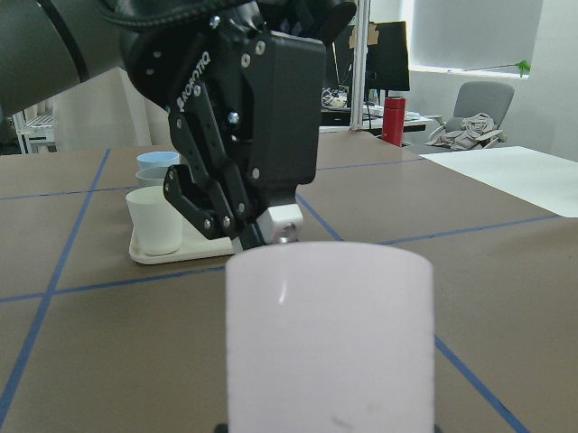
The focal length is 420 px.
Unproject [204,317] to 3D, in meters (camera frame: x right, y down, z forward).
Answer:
(-0.094, 0.113, 0.459)

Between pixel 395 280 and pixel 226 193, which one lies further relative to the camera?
pixel 226 193

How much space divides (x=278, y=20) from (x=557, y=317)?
0.43 m

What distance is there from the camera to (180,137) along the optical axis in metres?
0.23

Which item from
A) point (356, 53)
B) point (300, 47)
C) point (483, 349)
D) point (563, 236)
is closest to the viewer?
point (300, 47)

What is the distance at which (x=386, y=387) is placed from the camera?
10.8cm

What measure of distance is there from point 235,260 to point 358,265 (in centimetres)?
3.8

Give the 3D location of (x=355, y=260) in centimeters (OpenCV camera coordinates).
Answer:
(1.8, 1.2, 11.3)

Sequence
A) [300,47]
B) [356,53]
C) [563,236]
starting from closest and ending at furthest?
1. [300,47]
2. [563,236]
3. [356,53]

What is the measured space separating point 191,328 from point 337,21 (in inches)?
13.42

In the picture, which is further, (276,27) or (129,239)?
(129,239)

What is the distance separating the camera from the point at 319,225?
692 millimetres

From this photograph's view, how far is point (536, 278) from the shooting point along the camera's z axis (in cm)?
53.1

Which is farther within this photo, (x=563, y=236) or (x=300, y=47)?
(x=563, y=236)

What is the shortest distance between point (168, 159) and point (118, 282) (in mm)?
312

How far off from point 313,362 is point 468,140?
2917 millimetres

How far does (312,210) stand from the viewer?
2.467 feet

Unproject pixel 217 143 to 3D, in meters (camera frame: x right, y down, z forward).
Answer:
(-0.035, -0.034, 0.201)

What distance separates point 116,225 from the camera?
69.9 cm

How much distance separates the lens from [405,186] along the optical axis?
869 millimetres

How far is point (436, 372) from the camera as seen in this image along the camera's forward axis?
382mm

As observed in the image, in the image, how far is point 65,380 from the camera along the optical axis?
1.235ft

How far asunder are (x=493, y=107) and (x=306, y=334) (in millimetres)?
3040
